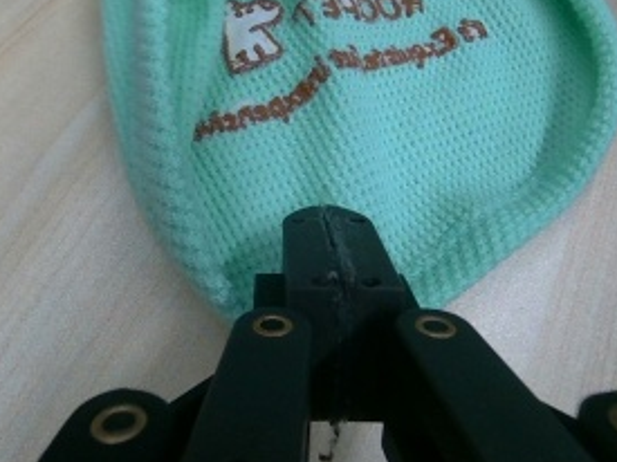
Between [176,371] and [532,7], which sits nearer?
[176,371]

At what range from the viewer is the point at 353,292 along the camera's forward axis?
7.7 cm

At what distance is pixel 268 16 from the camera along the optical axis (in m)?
0.123

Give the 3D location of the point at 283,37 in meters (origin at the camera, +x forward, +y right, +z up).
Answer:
(0.129, -0.007, 0.052)

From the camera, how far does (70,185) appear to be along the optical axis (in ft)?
0.371

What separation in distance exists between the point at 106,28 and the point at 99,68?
0.014 m

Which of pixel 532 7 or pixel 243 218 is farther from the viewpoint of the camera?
pixel 532 7

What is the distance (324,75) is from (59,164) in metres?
0.067

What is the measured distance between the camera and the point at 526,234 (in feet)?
0.378

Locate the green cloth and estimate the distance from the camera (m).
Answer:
(389, 117), 0.113 m

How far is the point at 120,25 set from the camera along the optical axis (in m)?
0.108

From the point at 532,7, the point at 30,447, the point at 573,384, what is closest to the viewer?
the point at 30,447

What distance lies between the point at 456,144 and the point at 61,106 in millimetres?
98

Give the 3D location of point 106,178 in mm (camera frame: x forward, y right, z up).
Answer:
(115, -49, 13)

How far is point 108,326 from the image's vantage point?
105 millimetres

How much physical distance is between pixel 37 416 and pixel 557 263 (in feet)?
0.410

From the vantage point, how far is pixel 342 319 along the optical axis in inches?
3.04

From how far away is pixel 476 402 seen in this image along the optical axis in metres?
0.058
